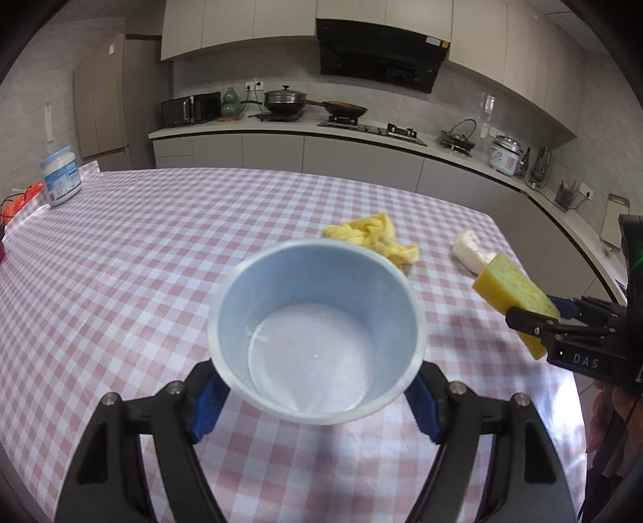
The distance from the camera to pixel (382,107) comes out to 1565 mm.
As the crow flies, pixel (382,107) to pixel (346,229) is 1871 mm.
Measured from the camera, the closer of pixel (464,200) and pixel (346,229) is pixel (346,229).
